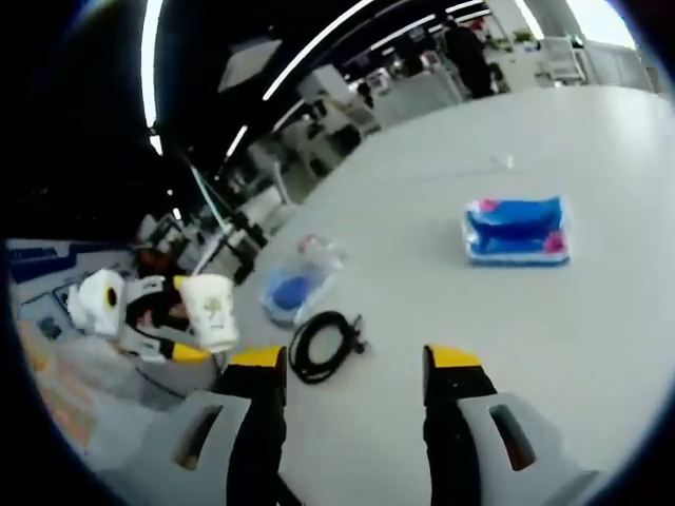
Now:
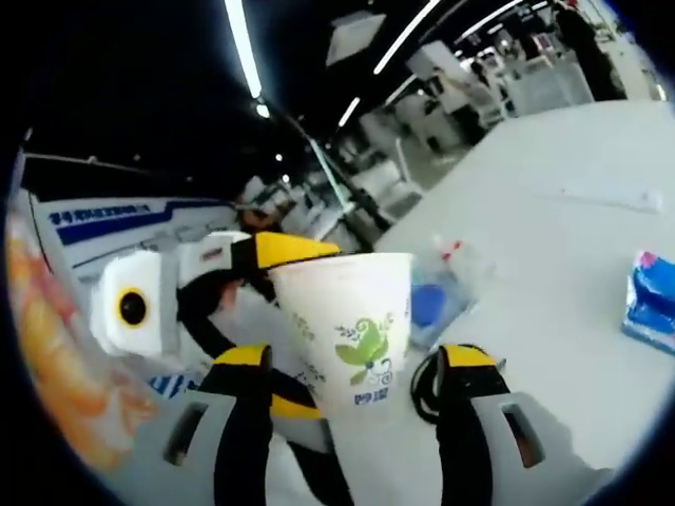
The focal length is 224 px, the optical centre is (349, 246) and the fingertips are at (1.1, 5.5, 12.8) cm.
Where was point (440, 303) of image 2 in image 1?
[304, 288]
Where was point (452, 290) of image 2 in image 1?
[314, 276]
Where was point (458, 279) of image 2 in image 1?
[316, 266]
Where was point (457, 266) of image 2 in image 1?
[312, 254]
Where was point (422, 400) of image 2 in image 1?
[303, 370]
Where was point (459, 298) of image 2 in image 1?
[318, 281]
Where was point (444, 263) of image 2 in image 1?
[302, 256]
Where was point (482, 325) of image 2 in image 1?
[339, 295]
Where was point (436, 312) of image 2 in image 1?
[300, 296]
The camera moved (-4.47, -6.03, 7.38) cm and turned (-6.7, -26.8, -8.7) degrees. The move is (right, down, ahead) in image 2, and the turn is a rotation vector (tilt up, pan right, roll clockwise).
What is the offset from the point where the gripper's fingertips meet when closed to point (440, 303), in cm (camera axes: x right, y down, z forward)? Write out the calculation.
Same point in image 1: (304, 288)
Lens distortion: too large to triangulate
Estimated depth ~ 31.8 cm
Right of the camera ~ 13.9 cm
Down from the camera ~ 8.7 cm
Offset = (right, down, depth) - fingertips = (13.9, 8.7, 31.8) - (1.1, 5.5, 12.8) = (12.8, 3.2, 19.0) cm
If I closed now, would that point be between the fingertips? no
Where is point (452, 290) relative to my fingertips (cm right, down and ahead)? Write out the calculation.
Same point in image 1: (314, 276)
Lens distortion: too large to triangulate
Estimated depth ~ 32.7 cm
Right of the camera ~ 16.5 cm
Down from the camera ~ 7.0 cm
Offset = (right, down, depth) - fingertips = (16.5, 7.0, 32.7) - (1.1, 5.5, 12.8) = (15.4, 1.5, 19.9) cm
If I closed now, would that point be between the fingertips? no
